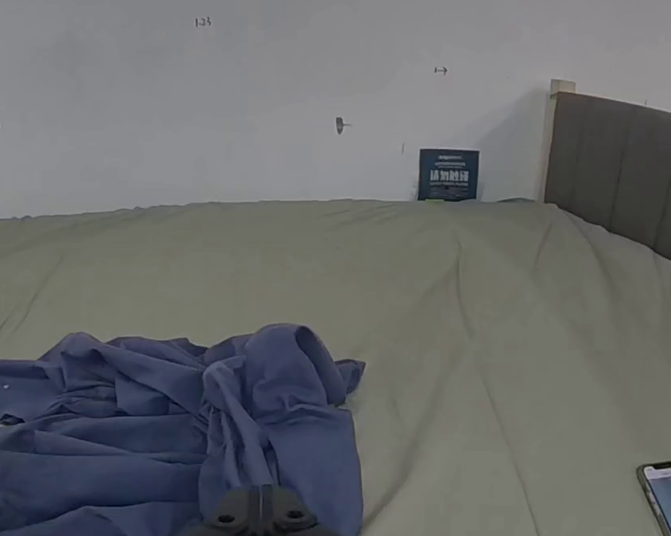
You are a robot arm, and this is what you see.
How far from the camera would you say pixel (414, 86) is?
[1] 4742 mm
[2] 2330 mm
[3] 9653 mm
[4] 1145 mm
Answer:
4
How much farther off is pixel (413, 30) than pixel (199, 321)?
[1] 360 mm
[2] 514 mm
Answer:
2
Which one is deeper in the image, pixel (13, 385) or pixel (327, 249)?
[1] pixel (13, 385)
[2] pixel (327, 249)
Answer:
2
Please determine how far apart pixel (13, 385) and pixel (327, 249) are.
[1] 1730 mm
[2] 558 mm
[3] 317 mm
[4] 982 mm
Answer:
2
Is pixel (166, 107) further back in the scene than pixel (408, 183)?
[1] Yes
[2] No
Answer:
2
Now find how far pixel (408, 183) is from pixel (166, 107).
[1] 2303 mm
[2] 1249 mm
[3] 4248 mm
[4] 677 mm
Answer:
4
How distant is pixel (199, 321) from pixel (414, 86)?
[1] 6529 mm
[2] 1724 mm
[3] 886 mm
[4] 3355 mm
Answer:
3
